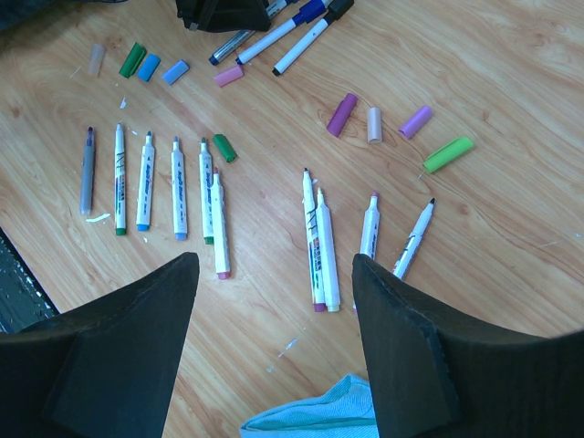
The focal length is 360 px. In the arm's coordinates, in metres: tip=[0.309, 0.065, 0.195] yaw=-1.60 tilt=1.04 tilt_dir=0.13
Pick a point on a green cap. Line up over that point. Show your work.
Green cap: pixel (461, 145)
Where the gripper would land: (332, 267)
Offset right in the image ≈ 0.112 m
Offset up in the image ≈ 0.101 m
Image right, in the arm's axes = (cos(yaw), sin(yaw)) = (cos(-1.60), sin(-1.60)) = (-0.029, -1.000)
Image up, in the arm's axes = (-sin(yaw), cos(yaw)) = (1.000, -0.029)
Move = offset right * image right + offset up * image up = 0.112 * (-0.029, -1.000) + 0.101 * (1.000, -0.029) = (0.098, -0.115) m
Goal = tip + move = (0.309, 0.065) + (0.098, -0.115) = (0.407, -0.050) m
Distance to move = sqrt(0.098^2 + (-0.115)^2) = 0.151 m
Already lined up (within 0.02 m)? 0.151 >= 0.02, so no
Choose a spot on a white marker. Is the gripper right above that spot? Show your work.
White marker: pixel (323, 213)
Where the gripper would land: (332, 267)
Offset right in the image ≈ -0.007 m
Offset up in the image ≈ 0.048 m
Image right, in the arm's axes = (cos(yaw), sin(yaw)) = (cos(-1.60), sin(-1.60)) = (-0.029, -1.000)
Image up, in the arm's axes = (-sin(yaw), cos(yaw)) = (1.000, -0.029)
Move = offset right * image right + offset up * image up = -0.007 * (-0.029, -1.000) + 0.048 * (1.000, -0.029) = (0.048, 0.006) m
Goal = tip + move = (0.309, 0.065) + (0.048, 0.006) = (0.357, 0.071) m
Distance to move = sqrt(0.048^2 + 0.006^2) = 0.048 m
Lined up (within 0.02 m)? 0.048 >= 0.02, so no
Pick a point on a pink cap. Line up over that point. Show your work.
Pink cap: pixel (232, 73)
Where the gripper would land: (332, 267)
Offset right in the image ≈ -0.101 m
Offset up in the image ≈ 0.201 m
Image right, in the arm's axes = (cos(yaw), sin(yaw)) = (cos(-1.60), sin(-1.60)) = (-0.029, -1.000)
Image up, in the arm's axes = (-sin(yaw), cos(yaw)) = (1.000, -0.029)
Move = offset right * image right + offset up * image up = -0.101 * (-0.029, -1.000) + 0.201 * (1.000, -0.029) = (0.204, 0.095) m
Goal = tip + move = (0.309, 0.065) + (0.204, 0.095) = (0.513, 0.160) m
Distance to move = sqrt(0.204^2 + 0.095^2) = 0.225 m
Already lined up (within 0.02 m)? 0.225 >= 0.02, so no
